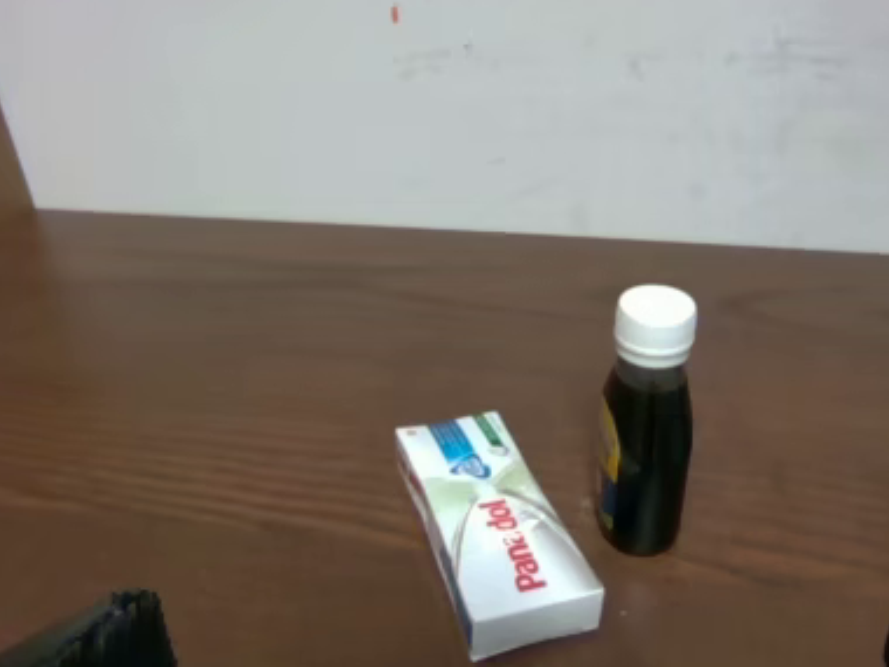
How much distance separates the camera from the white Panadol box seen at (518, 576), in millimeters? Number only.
276
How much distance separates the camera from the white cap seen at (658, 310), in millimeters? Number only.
276
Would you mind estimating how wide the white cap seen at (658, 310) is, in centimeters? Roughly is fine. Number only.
3
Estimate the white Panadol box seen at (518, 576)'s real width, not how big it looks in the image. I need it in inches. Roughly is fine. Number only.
2
